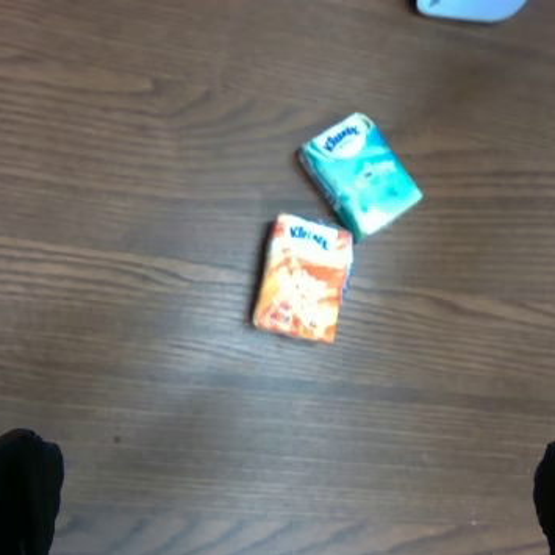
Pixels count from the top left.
1. Does the packet located at (308, 263) surpass 0.13 metres in width? Write 1 for yes and 0 for no.
0
2. Do you know how wide the teal tissue pack is, in metres? No need to be exact.
0.05 metres.
3. For this image, determine the depth of the packet located at (308, 263). [metres] No need to be exact.
0.32 metres.
